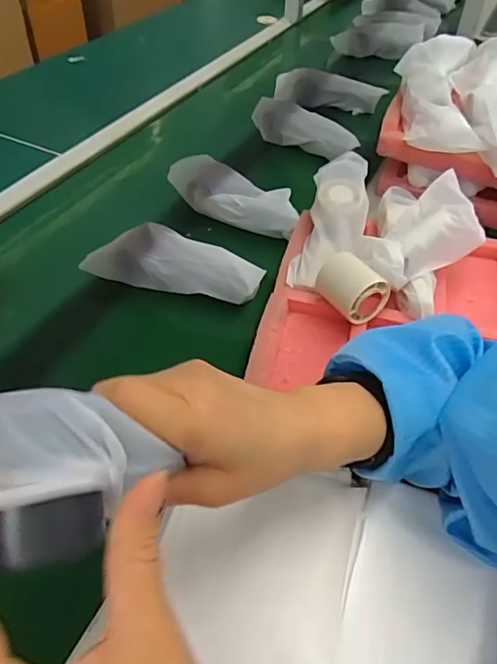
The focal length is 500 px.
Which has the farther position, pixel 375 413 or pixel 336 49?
pixel 336 49

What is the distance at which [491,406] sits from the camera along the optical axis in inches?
11.60

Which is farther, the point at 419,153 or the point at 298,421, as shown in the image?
the point at 419,153

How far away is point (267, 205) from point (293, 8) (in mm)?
1068

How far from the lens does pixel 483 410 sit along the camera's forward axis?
0.297m

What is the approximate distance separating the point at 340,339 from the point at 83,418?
360 mm

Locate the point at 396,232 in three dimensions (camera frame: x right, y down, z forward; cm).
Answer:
(16.1, -10.9, 53.1)

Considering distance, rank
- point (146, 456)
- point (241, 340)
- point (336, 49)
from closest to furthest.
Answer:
1. point (146, 456)
2. point (241, 340)
3. point (336, 49)

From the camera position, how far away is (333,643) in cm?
32.0

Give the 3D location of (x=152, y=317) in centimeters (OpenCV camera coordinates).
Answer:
(-11.1, -1.9, 58.7)

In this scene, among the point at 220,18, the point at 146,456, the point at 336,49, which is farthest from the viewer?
the point at 220,18

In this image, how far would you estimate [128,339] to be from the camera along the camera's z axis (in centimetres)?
58.9

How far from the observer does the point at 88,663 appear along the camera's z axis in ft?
0.550

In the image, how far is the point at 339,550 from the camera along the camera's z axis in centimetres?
35.6

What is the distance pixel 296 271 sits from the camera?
1.803ft

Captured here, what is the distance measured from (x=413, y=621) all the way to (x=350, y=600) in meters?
0.041

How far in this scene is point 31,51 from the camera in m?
2.098

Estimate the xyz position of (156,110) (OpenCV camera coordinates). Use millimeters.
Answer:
(-158, -383, 840)

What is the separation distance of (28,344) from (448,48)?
2.354 ft

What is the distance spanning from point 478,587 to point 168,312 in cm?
39.7

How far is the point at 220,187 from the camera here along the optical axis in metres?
0.631

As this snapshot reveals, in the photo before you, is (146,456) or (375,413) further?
(375,413)

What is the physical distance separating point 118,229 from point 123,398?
66.3 cm
